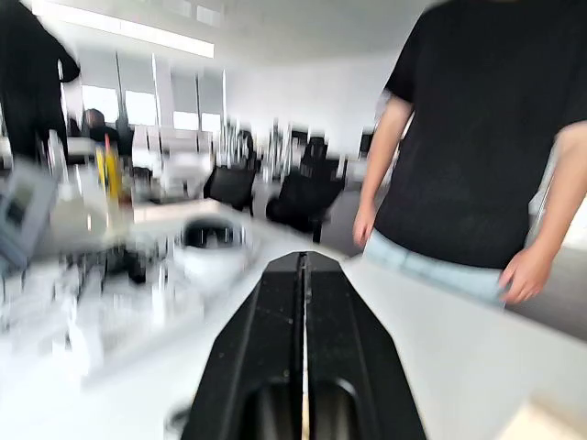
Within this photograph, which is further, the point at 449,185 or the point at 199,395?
the point at 449,185

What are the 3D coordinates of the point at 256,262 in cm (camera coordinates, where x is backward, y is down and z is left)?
(-77.4, 6.1, 12.2)

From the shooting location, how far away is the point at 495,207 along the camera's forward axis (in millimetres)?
656

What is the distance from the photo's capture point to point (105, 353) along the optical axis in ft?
1.338

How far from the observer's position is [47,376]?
0.394 metres

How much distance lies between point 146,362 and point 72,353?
0.325 feet

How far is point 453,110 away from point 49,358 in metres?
0.919

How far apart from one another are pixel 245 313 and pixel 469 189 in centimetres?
74.5

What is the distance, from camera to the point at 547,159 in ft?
1.973

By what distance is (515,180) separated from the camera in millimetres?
627

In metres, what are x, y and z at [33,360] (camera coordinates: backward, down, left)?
(-0.416, 0.182, 0.405)

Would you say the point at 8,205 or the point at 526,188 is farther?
the point at 8,205

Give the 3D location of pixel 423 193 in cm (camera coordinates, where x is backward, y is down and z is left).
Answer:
(-72.7, -12.3, -32.2)

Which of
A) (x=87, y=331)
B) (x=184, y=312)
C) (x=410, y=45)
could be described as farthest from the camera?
(x=410, y=45)

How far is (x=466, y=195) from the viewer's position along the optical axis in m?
0.673

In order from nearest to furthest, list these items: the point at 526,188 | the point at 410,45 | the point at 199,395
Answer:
the point at 199,395
the point at 526,188
the point at 410,45

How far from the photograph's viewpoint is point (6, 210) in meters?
0.774

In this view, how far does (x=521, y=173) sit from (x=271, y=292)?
0.762 metres

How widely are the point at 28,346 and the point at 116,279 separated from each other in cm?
21.8

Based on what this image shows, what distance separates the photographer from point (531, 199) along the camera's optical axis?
25.09 inches

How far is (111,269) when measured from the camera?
2.102 feet

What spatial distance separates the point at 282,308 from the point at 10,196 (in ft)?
3.615

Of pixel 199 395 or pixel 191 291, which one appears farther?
pixel 191 291
